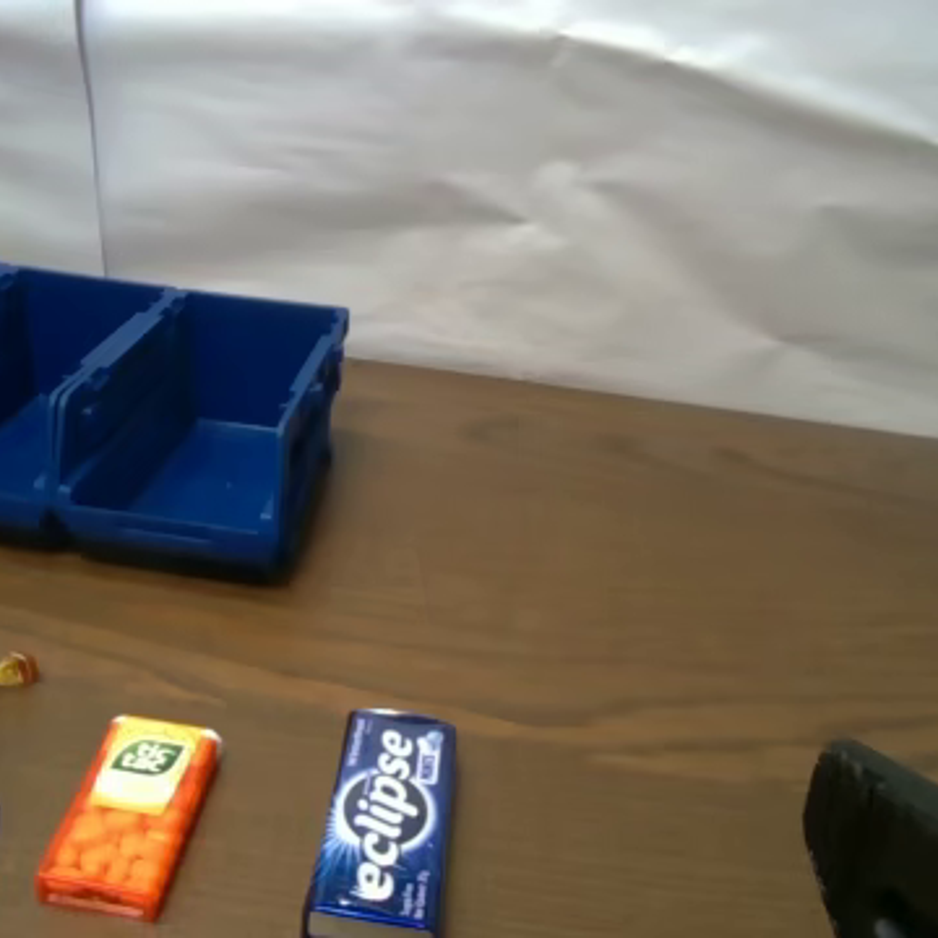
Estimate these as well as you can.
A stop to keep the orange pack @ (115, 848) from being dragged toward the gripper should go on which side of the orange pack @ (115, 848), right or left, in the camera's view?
right
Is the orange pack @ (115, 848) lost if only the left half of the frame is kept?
no
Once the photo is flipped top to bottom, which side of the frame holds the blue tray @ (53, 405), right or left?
left
